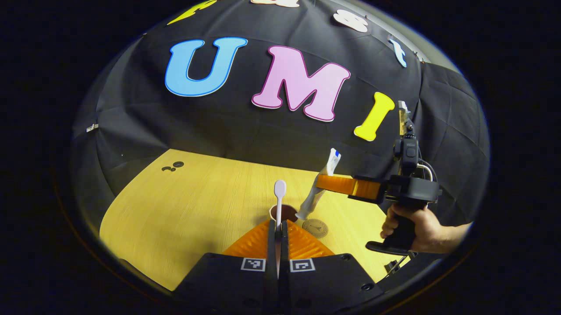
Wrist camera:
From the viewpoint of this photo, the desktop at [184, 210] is 33.2 cm away.
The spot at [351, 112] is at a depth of 53.7 cm.
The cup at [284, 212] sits 35.4 cm from the camera.
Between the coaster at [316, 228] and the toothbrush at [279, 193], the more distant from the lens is the coaster.
